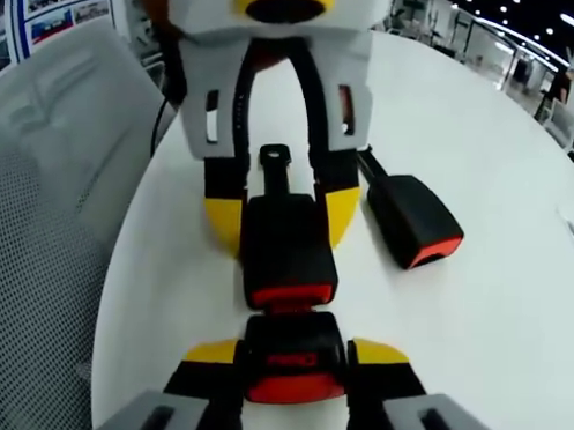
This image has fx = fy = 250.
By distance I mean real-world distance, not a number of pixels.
Prompt: Can you estimate how far the point at (444, 343) is from the point at (198, 46)? Reply in plain English.
Response: The distance of the point at (198, 46) from the point at (444, 343) is about 21.3 cm.

Prompt: In terms of distance to the camera, which is greater: the point at (444, 343) or the point at (172, 247)? Reply in plain English.
Response: Of the point at (444, 343) and the point at (172, 247), the one farther from the camera is the point at (172, 247).

Prompt: distance camera the point at (198, 328)
Reply in plain English.
Response: The camera is separated from the point at (198, 328) by 12.6 cm.

Prompt: Depth order question: does the point at (198, 46) come after the point at (123, 108) going away from the camera? Reply YES or NO.
Response: NO.

Prompt: The point at (311, 37) is how far from the camera? Reply in plain English.
Response: The photo places the point at (311, 37) at a depth of 9.0 cm.

